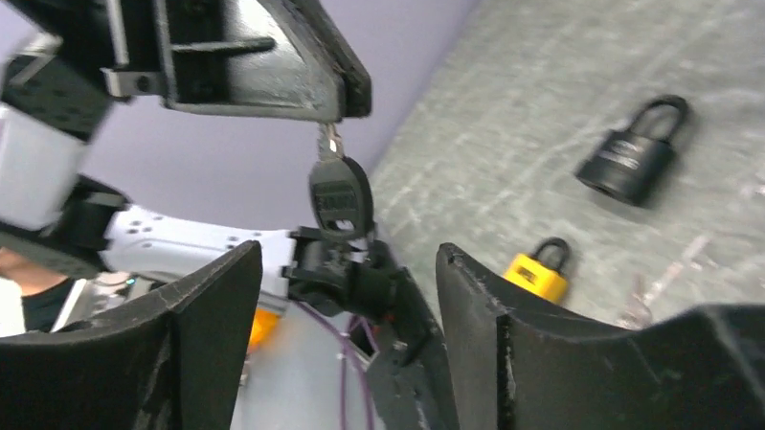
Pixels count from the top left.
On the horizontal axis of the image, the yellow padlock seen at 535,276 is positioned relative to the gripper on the right.
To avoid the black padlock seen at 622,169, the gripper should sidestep left.
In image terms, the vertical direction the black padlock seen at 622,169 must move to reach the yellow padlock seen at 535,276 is down.
